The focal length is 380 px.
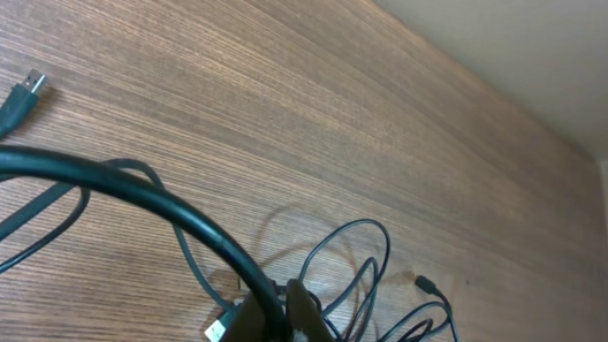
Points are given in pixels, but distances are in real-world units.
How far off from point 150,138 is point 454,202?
1.166 feet

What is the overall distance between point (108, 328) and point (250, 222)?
0.394 ft

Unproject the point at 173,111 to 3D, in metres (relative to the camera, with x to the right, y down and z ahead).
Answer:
(-0.098, -0.045, 0.274)

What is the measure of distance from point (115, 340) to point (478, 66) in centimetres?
54.2

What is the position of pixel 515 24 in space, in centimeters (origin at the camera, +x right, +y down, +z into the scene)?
(25.5, -17.7, 45.9)

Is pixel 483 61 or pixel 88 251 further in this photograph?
pixel 483 61

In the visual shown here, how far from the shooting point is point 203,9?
0.304 m

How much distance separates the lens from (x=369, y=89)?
0.405 meters

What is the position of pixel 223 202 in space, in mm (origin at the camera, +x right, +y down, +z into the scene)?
(-62, 24, 286)

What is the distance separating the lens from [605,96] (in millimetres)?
567

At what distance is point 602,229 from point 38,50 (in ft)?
2.873

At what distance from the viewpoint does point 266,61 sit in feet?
1.090

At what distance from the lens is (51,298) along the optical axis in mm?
212

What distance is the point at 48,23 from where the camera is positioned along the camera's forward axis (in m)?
0.234

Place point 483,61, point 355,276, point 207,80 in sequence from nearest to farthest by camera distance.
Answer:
point 207,80
point 355,276
point 483,61

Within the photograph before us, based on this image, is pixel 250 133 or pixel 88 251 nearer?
pixel 88 251

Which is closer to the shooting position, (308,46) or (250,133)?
(250,133)

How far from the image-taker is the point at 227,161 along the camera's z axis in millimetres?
293

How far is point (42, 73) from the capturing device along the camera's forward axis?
0.746ft

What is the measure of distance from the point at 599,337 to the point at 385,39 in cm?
59.0

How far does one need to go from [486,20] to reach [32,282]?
0.516m

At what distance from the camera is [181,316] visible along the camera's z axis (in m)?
0.254

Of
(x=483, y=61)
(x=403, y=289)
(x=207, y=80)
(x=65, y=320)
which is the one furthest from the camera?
(x=483, y=61)
